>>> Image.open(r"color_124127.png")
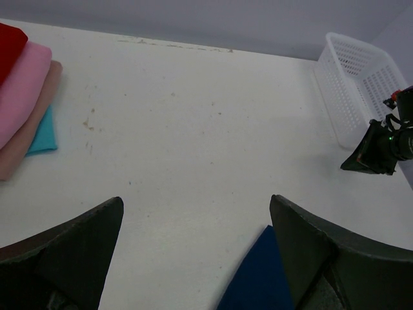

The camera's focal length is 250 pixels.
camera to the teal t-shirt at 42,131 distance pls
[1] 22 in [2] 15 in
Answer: 2
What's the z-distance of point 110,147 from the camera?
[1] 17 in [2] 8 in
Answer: 1
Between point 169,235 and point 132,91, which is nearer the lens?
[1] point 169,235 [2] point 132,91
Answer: 1
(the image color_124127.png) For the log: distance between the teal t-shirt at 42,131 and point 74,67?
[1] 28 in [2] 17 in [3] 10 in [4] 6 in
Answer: 4
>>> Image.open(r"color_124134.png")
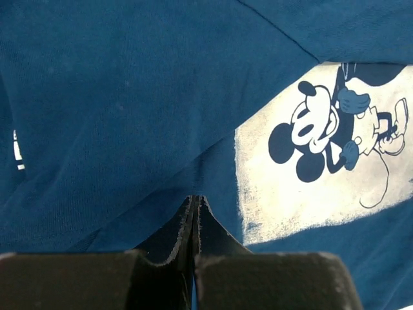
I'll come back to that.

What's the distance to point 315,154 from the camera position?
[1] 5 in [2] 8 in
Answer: 2
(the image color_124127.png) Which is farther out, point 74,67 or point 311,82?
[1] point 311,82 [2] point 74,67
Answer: 1
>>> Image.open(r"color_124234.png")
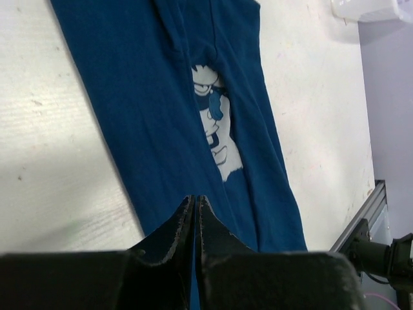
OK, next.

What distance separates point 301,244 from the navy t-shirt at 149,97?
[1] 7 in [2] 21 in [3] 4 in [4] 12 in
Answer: 4
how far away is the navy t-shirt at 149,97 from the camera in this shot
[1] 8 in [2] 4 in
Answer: 1
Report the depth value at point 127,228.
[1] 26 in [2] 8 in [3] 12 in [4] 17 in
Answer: 2
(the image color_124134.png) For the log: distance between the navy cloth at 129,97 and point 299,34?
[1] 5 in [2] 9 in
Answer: 1
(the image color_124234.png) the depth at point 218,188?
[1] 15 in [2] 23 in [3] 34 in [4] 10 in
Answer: 4
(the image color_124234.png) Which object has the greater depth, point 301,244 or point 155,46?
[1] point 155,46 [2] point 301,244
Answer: 2
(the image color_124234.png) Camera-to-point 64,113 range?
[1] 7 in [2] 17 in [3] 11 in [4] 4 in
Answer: 1
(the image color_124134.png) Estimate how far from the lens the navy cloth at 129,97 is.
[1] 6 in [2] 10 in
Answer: 1
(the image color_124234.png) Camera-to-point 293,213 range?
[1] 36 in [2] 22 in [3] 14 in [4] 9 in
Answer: 3
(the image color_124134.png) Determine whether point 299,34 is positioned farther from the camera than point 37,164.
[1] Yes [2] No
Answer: 1
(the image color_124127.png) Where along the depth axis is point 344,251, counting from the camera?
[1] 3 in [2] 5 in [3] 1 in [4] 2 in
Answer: 1
